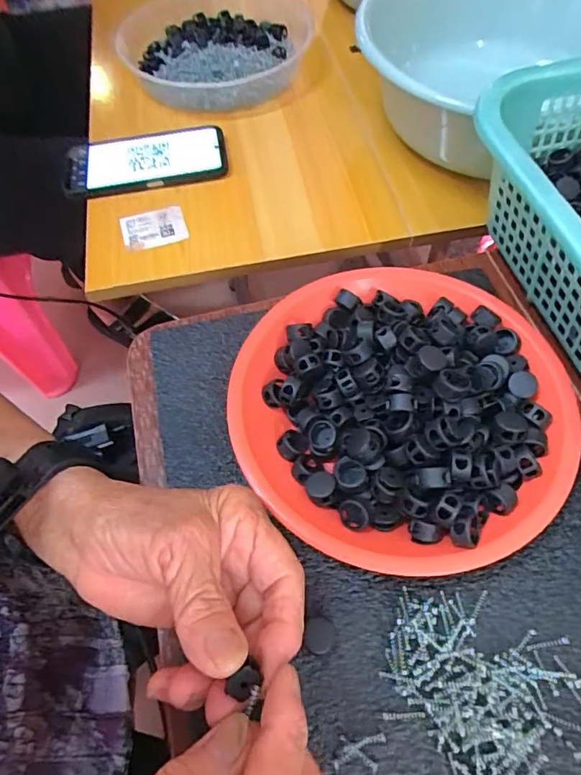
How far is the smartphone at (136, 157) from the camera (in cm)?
51.8
